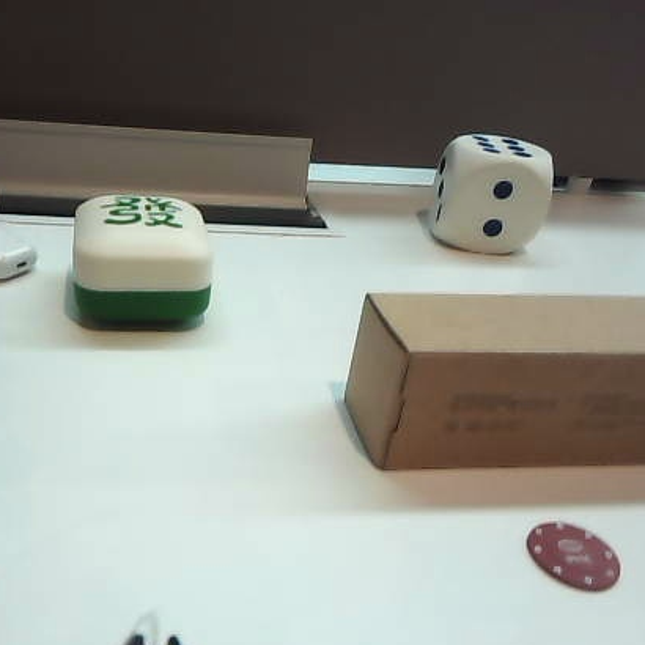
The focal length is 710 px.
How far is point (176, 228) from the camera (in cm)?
43.7
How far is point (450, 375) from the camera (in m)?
0.328
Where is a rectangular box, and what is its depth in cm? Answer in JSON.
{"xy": [532, 379], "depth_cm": 33.7}
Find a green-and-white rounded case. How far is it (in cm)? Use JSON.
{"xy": [140, 260], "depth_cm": 42.1}
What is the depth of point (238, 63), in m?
0.654
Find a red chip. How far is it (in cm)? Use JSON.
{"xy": [570, 554], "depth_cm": 31.3}
